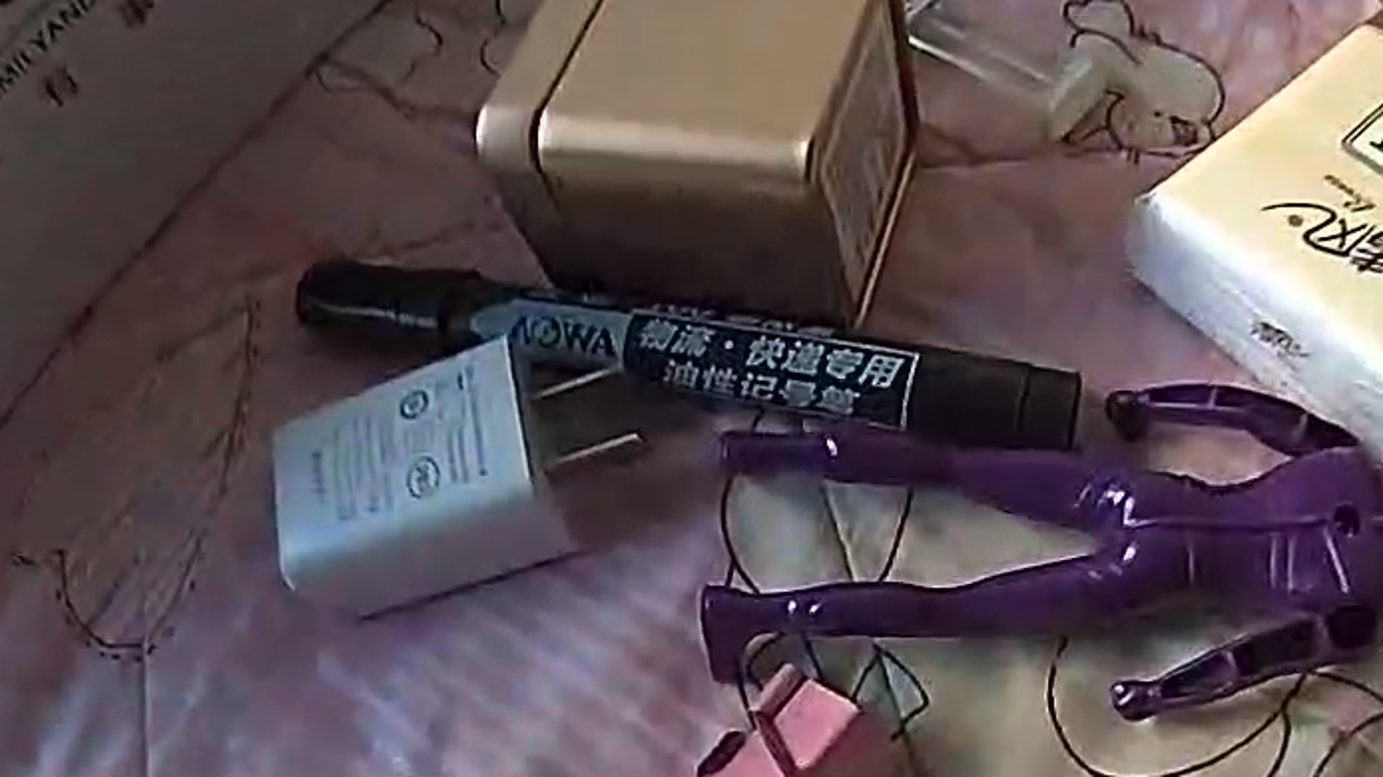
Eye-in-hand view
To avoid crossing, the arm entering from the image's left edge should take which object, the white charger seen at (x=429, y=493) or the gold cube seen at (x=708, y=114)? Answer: the white charger
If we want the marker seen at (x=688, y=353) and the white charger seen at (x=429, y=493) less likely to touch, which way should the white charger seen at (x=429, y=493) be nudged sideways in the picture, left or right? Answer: left
